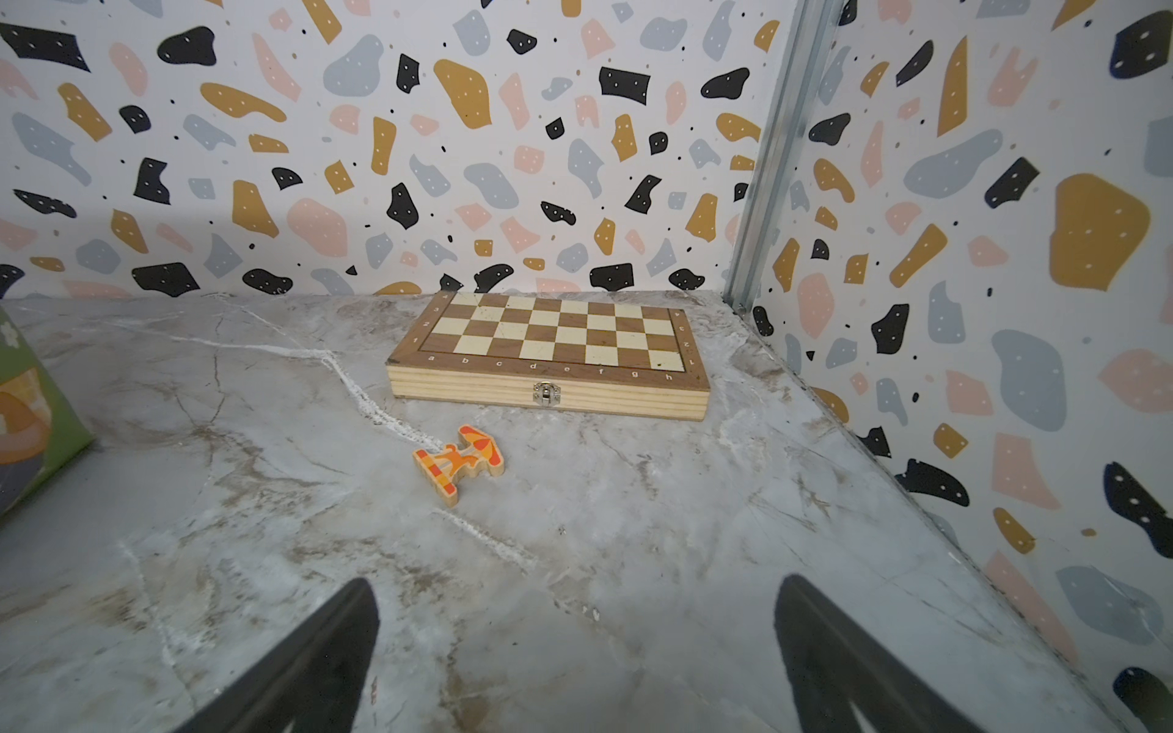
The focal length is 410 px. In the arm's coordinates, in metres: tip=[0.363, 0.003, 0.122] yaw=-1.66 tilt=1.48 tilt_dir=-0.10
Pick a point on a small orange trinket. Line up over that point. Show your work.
Small orange trinket: at (459, 466)
Where the gripper would land: below the picture
Offset right in the picture ≈ -0.064 m
Offset up in the picture ≈ 0.132 m
Picture right, in the arm's axes = (cos(yaw), sin(yaw)) = (cos(-1.66), sin(-1.66)) = (-0.089, -0.996)
Picture up, in the arm's axes = (-sin(yaw), cos(yaw)) = (0.996, -0.089)
Move = offset right × picture right + offset up × picture up = -0.064 × (-0.089, -0.996) + 0.132 × (0.996, -0.089) = (0.137, 0.052) m
Target = tip + move = (0.363, 0.003) + (0.137, 0.052) = (0.500, 0.055) m
Length of the move = √(0.137² + 0.052²) = 0.147 m
Lined up before the move (within 0.02 m)? 0.147 ≥ 0.02, so no
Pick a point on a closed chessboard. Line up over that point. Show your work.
Closed chessboard: at (548, 355)
Where the gripper would land: below the picture
Offset right in the picture ≈ -0.014 m
Offset up in the picture ≈ 0.221 m
Picture right, in the arm's axes = (cos(yaw), sin(yaw)) = (cos(-1.66), sin(-1.66)) = (-0.089, -0.996)
Picture up, in the arm's axes = (-sin(yaw), cos(yaw)) = (0.996, -0.089)
Move = offset right × picture right + offset up × picture up = -0.014 × (-0.089, -0.996) + 0.221 × (0.996, -0.089) = (0.221, -0.006) m
Target = tip + move = (0.363, 0.003) + (0.221, -0.006) = (0.584, -0.003) m
Length of the move = √(0.221² + (-0.006)²) = 0.221 m
Lined up before the move (within 0.02 m)? 0.221 ≥ 0.02, so no
